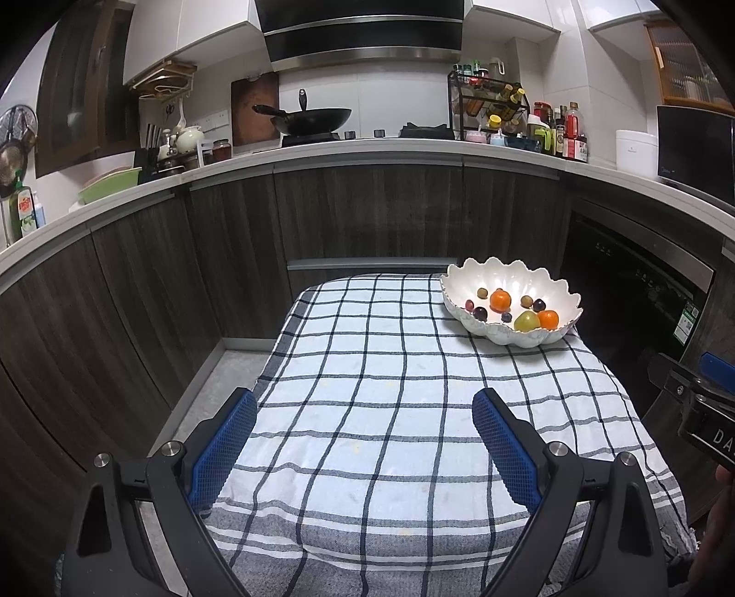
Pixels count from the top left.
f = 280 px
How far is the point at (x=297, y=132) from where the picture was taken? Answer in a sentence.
From the viewpoint of this photo, the point at (x=297, y=132) is 0.909m away.
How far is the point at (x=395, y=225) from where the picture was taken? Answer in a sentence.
From the viewpoint of this photo, the point at (x=395, y=225) is 0.864m away.
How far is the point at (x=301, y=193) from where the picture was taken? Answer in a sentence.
From the viewpoint of this photo, the point at (x=301, y=193) is 0.824m away.
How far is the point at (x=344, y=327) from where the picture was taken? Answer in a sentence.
From the viewpoint of this photo, the point at (x=344, y=327) is 0.510m away.
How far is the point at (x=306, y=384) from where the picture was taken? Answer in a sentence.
From the viewpoint of this photo, the point at (x=306, y=384) is 0.392m away.
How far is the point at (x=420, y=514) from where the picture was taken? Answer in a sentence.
From the viewpoint of this photo, the point at (x=420, y=514) is 0.222m away.
